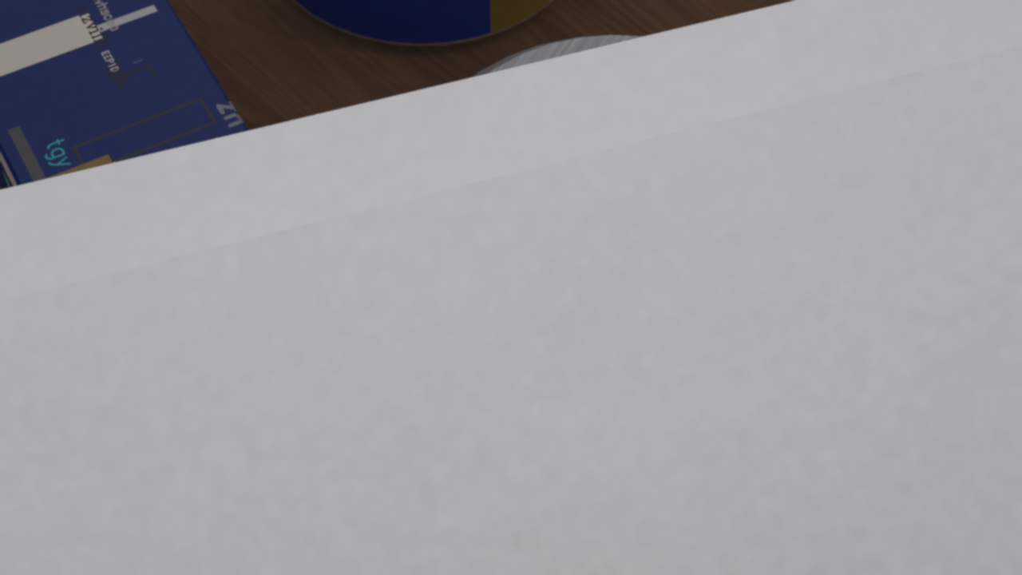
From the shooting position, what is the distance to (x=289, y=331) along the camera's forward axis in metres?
0.142

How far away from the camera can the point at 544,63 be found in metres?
0.142

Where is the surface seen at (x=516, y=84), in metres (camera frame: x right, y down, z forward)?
(0.000, -0.016, 0.141)

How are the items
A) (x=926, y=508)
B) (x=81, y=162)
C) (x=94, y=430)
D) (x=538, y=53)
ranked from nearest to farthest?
(x=94, y=430), (x=926, y=508), (x=538, y=53), (x=81, y=162)

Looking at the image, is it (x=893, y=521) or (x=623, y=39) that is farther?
(x=623, y=39)

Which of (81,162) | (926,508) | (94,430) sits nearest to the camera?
(94,430)

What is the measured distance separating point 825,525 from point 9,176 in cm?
23.2

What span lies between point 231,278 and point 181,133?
0.249 meters

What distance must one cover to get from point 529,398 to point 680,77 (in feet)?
0.117

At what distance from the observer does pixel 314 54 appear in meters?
0.447

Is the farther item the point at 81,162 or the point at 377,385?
the point at 81,162

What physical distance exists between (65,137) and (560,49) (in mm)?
141

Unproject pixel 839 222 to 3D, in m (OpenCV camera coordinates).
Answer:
(0.029, -0.006, 0.155)

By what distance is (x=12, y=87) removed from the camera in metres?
0.385

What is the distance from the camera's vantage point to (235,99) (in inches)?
17.25

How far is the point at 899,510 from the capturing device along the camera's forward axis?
20.6 centimetres

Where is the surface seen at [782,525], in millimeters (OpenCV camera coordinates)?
(31, 27, 199)

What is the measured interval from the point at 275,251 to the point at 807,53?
4.6 cm

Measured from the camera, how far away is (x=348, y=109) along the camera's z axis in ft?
0.456

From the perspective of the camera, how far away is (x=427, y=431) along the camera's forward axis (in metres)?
0.160

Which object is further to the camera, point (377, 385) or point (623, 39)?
point (623, 39)

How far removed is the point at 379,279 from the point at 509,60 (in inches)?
5.62

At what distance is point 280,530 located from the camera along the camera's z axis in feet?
0.542
